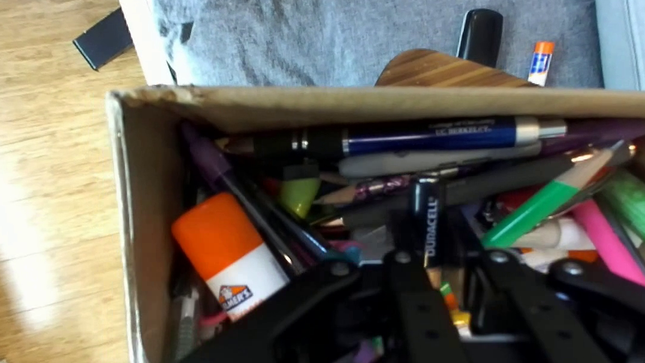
<question>Which of the Duracell battery at (425, 200) and the spot at (372, 294) is the camera farther from?</question>
<answer>Duracell battery at (425, 200)</answer>
<question>Find the depth of the spot at (103, 242). Answer in m. Digits only.</question>
<answer>1.130</answer>
<question>What distance separates the spot at (326, 26) from the camera (m)? Digits only.</question>
<answer>0.696</answer>
<question>distance from camera to the spot at (2, 134) (m)? Digits only.</question>
<answer>1.086</answer>
<question>Looking at this photo, what's the depth of the spot at (204, 63) (m)? Digits only.</question>
<answer>0.697</answer>
<question>Estimate the real-world distance between the spot at (103, 242) and the Duracell battery at (425, 200). Answer in m. Digits only.</question>
<answer>1.145</answer>
<question>From the camera, how far is the spot at (382, 6) (m)? Digits only.</question>
<answer>0.691</answer>
